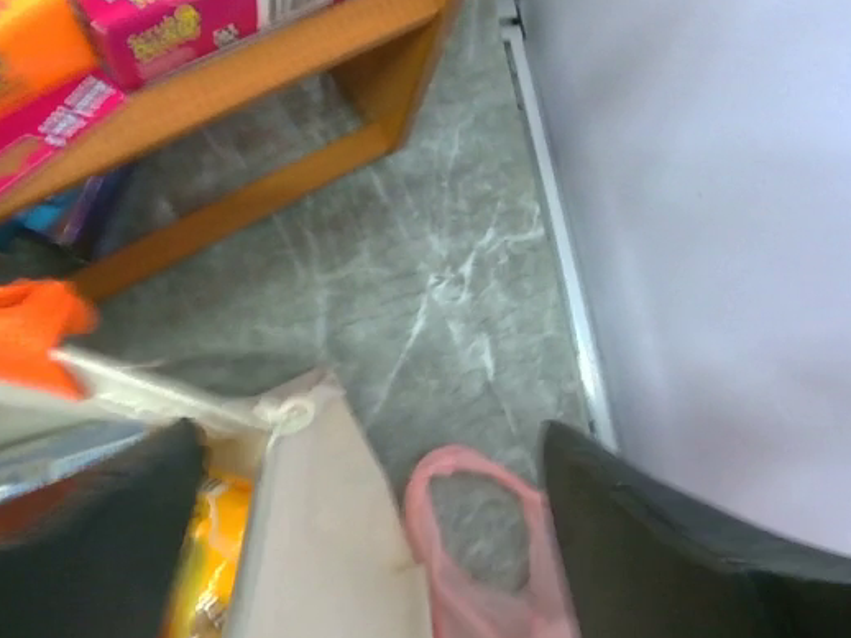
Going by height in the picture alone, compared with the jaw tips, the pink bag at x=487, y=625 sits lower.
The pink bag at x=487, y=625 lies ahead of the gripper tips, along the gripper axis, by 5 cm.
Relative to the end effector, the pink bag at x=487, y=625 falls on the right.
